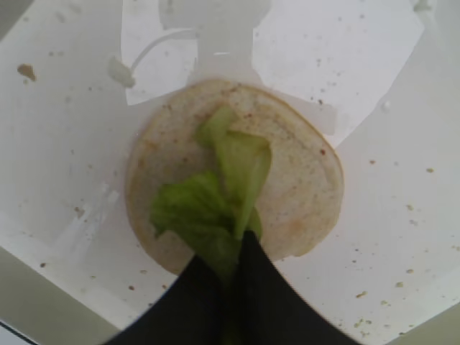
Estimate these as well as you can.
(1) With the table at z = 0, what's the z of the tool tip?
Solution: 4.3 cm
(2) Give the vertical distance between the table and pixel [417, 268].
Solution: 0.0 cm
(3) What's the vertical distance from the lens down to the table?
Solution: 14.0 cm
